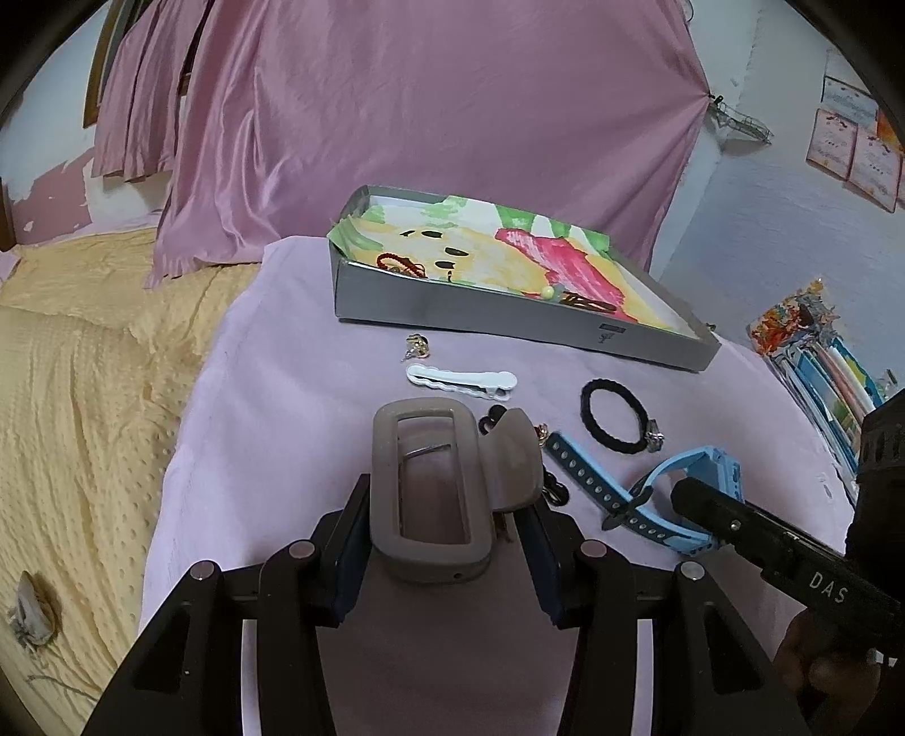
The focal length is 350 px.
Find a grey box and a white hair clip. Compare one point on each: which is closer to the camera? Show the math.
Grey box: at (509, 323), depth ~ 21.3 cm
White hair clip: at (461, 380), depth ~ 18.0 cm
Depths: 18.0 < 21.3
Closer to the camera: white hair clip
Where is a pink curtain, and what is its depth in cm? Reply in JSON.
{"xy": [453, 114], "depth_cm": 71.0}
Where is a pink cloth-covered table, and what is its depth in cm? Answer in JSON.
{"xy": [272, 425], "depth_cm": 13.8}
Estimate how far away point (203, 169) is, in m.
0.584
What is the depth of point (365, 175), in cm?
76.7
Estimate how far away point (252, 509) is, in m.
0.110
